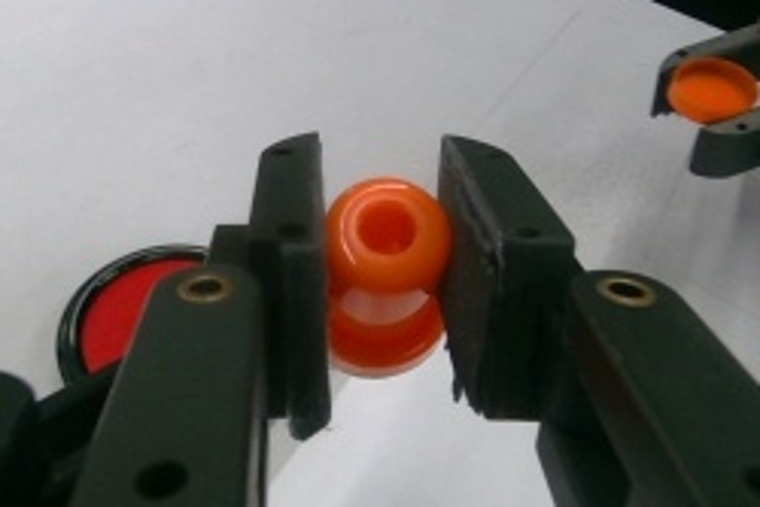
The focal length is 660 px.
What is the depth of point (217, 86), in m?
0.296
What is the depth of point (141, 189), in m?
0.247
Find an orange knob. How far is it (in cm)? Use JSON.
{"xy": [384, 220], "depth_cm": 10.0}
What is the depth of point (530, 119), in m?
0.323
